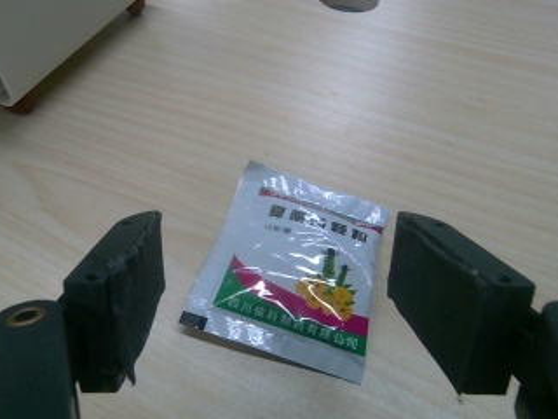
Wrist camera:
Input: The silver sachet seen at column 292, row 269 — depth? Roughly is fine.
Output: Around 15 centimetres
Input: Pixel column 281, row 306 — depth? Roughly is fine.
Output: Around 14 centimetres
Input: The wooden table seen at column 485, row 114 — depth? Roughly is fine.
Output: Around 24 centimetres
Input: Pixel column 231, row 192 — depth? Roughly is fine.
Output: Around 18 centimetres
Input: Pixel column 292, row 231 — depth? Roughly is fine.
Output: Around 16 centimetres
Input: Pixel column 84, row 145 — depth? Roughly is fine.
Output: Around 19 centimetres
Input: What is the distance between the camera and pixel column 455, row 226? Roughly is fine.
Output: Around 19 centimetres
